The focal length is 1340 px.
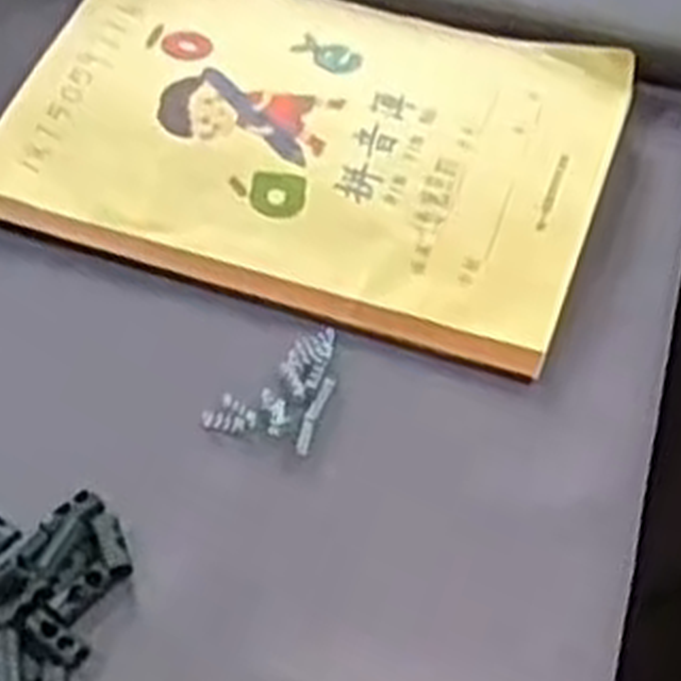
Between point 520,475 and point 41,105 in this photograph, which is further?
point 41,105

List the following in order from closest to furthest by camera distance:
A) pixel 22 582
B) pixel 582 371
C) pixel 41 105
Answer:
1. pixel 22 582
2. pixel 582 371
3. pixel 41 105

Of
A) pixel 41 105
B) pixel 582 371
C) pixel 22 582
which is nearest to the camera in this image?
pixel 22 582

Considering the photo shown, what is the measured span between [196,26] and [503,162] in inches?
5.15

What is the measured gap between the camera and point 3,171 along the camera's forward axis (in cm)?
46.6

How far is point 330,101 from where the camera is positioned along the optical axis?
0.481m

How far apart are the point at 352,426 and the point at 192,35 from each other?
7.04 inches

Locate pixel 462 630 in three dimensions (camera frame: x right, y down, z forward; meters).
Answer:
(0.033, 0.077, 0.359)

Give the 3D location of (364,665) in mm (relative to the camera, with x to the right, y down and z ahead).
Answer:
(6, 85, 354)

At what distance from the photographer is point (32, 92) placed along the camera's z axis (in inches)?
19.06

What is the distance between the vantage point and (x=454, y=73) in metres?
0.494

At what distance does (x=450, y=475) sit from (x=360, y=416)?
0.034m

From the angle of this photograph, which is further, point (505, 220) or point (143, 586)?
point (505, 220)

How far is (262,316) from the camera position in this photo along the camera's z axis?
438 millimetres

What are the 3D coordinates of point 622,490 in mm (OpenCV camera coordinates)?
(82, 44, 392)

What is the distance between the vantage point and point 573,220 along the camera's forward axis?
1.477 feet

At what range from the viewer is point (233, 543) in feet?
1.260

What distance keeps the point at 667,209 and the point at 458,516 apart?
14.8 centimetres

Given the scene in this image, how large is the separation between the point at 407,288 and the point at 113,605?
0.142 m

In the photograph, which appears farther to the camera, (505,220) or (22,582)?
(505,220)

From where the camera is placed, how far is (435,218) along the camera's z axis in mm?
453

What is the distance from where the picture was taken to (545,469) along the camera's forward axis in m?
0.401

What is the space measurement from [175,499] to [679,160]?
0.736 ft
